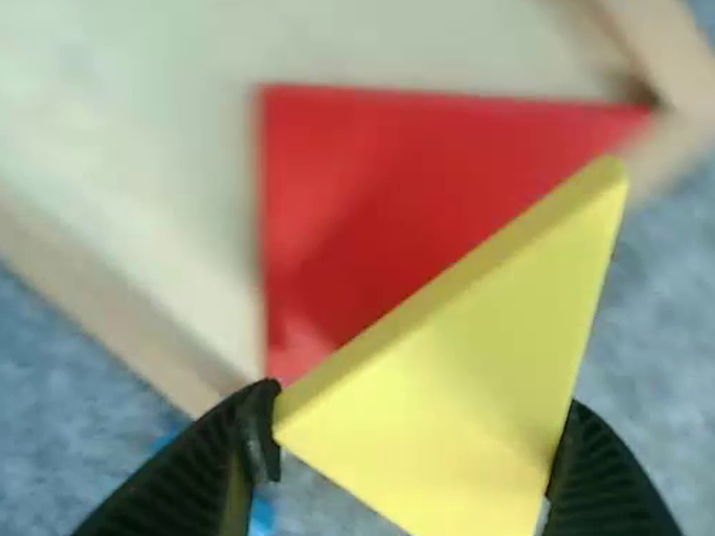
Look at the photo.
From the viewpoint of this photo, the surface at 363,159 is 116 millimetres away.
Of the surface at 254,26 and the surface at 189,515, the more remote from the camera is the surface at 254,26.
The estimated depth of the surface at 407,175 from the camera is 117 millimetres.
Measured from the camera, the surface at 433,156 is 115 millimetres away.
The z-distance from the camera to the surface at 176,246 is 130 millimetres.
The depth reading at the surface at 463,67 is 114 millimetres.
